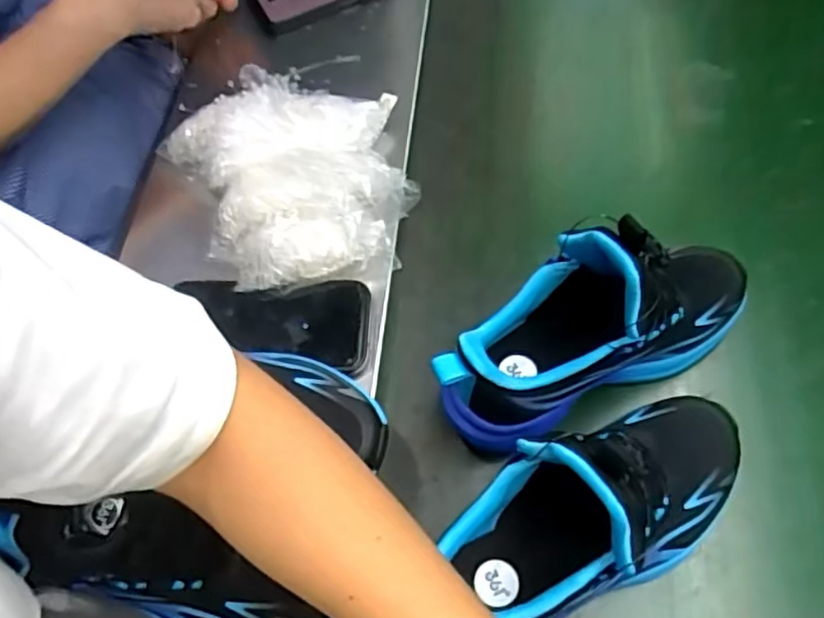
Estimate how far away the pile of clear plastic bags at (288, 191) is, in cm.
54.5
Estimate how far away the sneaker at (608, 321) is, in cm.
43.1
